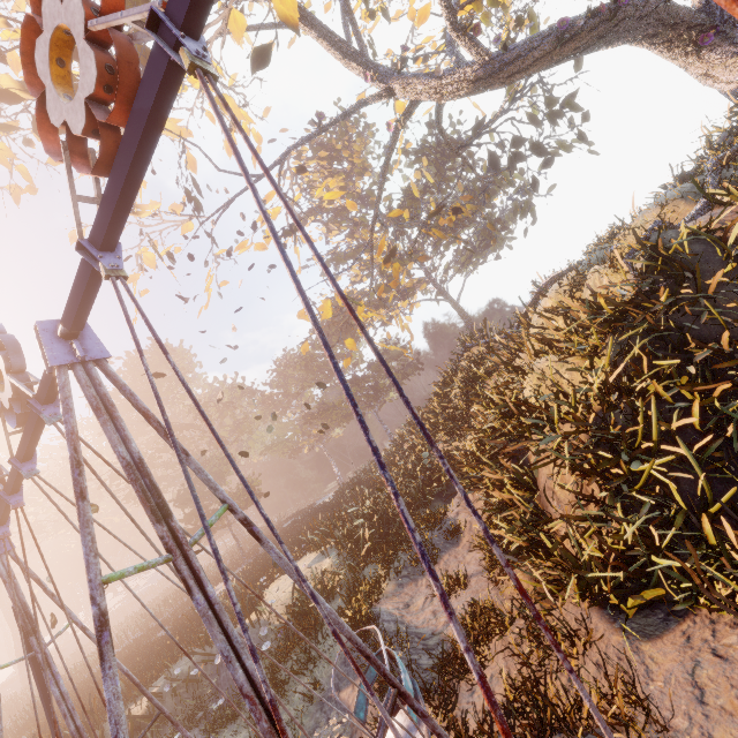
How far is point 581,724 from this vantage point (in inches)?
167

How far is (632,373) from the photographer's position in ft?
20.2

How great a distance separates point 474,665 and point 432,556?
1103 cm

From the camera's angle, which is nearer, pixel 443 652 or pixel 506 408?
pixel 443 652

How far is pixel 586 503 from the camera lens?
6246mm

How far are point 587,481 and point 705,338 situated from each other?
2.95 metres

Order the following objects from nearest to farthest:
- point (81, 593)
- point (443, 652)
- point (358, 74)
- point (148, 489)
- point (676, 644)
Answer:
1. point (148, 489)
2. point (676, 644)
3. point (443, 652)
4. point (358, 74)
5. point (81, 593)

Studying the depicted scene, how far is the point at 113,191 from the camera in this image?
2160 millimetres

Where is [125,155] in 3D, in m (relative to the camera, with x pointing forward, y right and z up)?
(2.03, -1.34, 1.17)

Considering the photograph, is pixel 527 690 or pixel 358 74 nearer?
pixel 527 690

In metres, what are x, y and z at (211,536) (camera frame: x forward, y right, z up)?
(1.87, -0.80, -0.85)

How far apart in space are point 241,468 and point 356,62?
211 feet

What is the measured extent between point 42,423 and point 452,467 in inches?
538

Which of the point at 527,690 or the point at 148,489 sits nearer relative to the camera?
the point at 148,489

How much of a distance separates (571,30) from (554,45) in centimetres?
52

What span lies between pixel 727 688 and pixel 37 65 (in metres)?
7.81

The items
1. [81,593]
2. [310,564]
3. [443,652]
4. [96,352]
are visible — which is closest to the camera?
[96,352]

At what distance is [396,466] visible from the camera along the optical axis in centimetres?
1923

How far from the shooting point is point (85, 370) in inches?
118

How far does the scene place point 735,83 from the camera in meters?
11.1

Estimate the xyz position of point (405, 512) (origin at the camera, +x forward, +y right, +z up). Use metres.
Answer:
(1.14, 0.11, -0.44)

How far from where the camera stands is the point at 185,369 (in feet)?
145

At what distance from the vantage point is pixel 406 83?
39.0 ft
